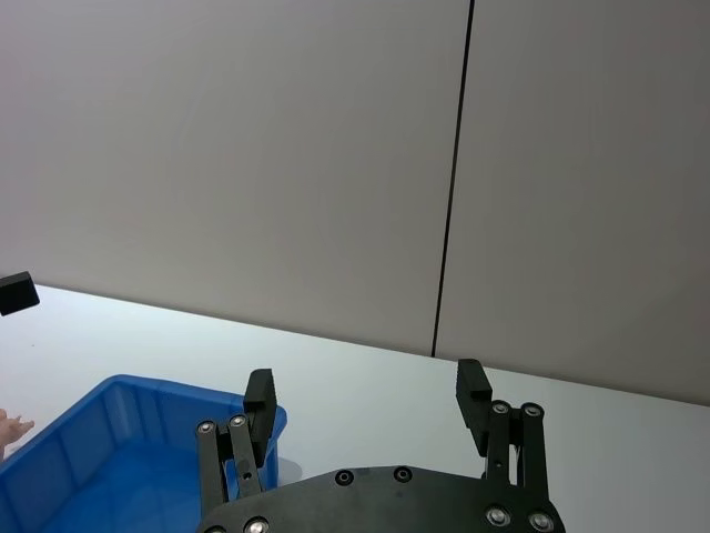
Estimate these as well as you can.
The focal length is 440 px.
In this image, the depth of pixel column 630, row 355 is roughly 501 millimeters.
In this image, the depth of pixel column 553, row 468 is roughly 410 millimeters.
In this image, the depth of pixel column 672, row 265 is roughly 453 millimeters.
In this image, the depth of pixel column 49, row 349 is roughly 565 millimeters.
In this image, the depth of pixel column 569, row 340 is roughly 516 millimeters.
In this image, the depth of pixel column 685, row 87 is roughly 394 millimeters.
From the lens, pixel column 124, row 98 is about 564 millimeters away.
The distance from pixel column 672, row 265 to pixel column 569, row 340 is 133 millimeters.
